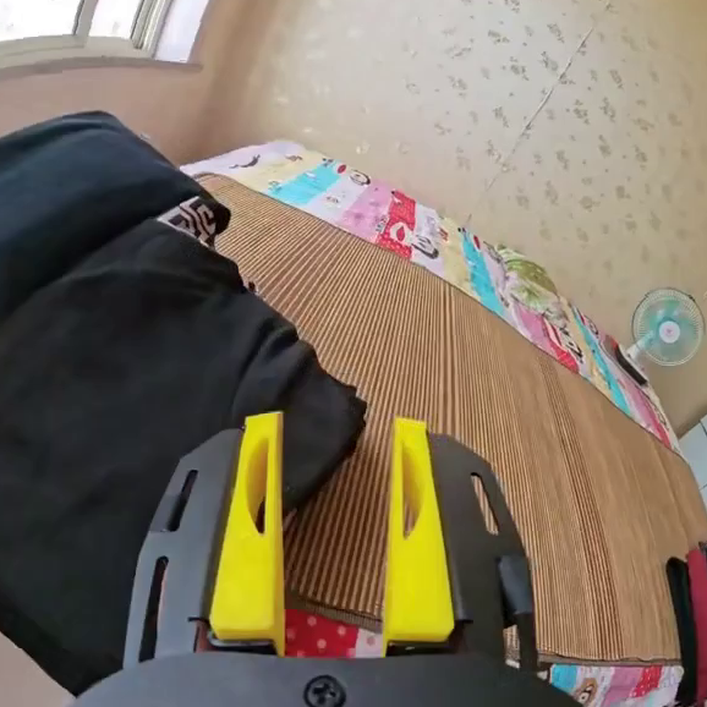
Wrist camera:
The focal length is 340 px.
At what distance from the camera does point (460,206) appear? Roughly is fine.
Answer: Roughly 184 centimeters
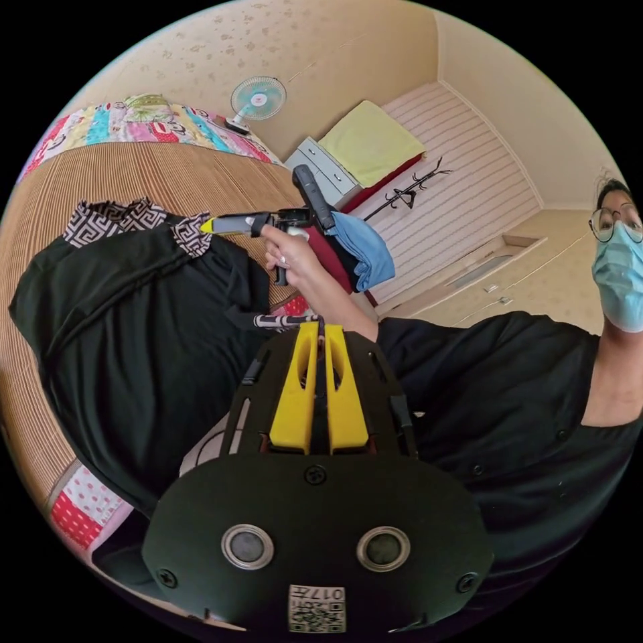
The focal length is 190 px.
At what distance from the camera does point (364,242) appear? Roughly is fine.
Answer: Roughly 72 centimeters
